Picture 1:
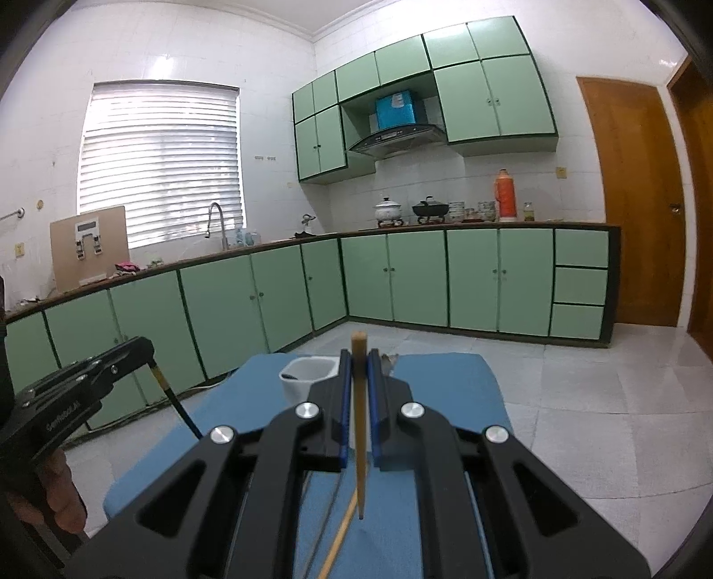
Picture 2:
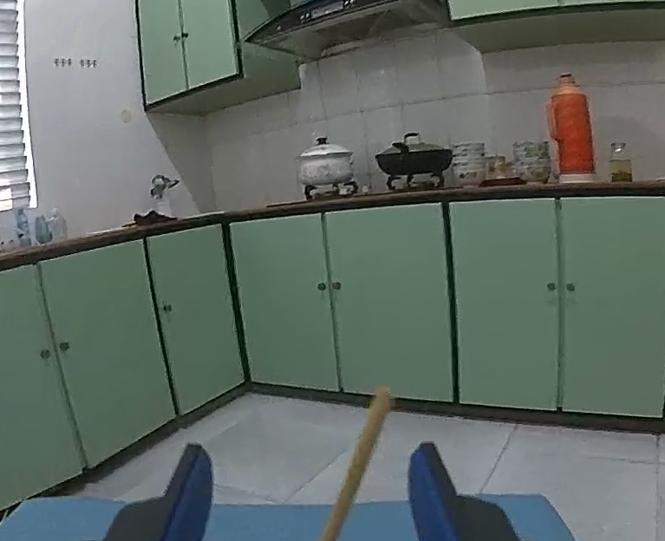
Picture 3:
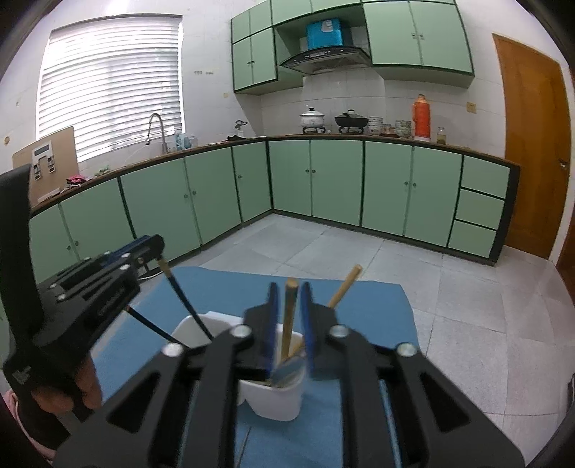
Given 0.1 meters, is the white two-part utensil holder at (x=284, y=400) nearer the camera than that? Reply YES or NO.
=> NO
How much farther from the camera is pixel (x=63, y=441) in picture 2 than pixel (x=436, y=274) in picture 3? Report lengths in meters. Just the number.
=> 0.27
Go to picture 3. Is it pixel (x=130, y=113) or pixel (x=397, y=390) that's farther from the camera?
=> pixel (x=130, y=113)
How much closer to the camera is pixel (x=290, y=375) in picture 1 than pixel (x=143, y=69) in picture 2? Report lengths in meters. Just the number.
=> 2.01
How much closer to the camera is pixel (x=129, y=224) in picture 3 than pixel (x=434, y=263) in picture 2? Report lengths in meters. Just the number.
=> 0.59
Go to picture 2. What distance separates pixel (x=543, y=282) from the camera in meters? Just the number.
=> 1.54
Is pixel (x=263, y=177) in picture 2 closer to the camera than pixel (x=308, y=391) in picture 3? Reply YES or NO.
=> NO
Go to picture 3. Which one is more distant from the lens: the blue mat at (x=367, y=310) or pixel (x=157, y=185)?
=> pixel (x=157, y=185)
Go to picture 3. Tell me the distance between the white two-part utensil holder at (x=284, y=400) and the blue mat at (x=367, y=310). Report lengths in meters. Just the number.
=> 0.26
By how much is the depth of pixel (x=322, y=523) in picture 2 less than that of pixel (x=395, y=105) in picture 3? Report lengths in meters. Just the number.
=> 1.09
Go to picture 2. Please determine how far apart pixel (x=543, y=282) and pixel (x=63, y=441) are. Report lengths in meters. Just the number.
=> 1.56
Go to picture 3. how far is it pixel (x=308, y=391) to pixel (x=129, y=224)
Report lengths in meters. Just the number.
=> 1.38
